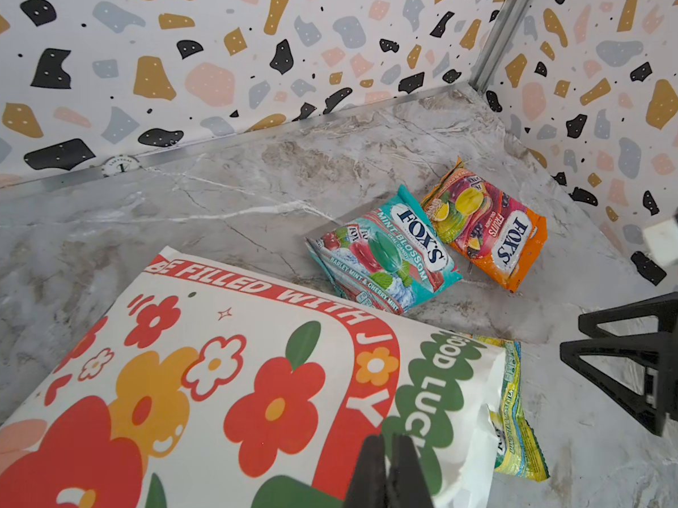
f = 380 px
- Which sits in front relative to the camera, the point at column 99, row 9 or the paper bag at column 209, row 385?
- the paper bag at column 209, row 385
